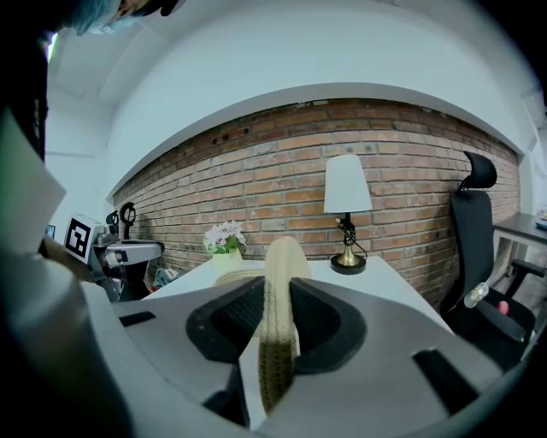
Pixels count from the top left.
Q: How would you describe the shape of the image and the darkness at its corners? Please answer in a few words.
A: Fisheye distortion with dark corners
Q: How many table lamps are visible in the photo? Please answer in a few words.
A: One table lamp
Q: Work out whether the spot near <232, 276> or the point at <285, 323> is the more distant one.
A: the spot near <232, 276>
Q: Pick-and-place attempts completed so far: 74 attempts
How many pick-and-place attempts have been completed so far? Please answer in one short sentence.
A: A total of 74 attempts have been completed so far.
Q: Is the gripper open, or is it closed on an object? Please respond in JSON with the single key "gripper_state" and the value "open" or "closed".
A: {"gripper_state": "closed"}
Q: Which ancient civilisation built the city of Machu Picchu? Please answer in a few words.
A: The Inca civilisation
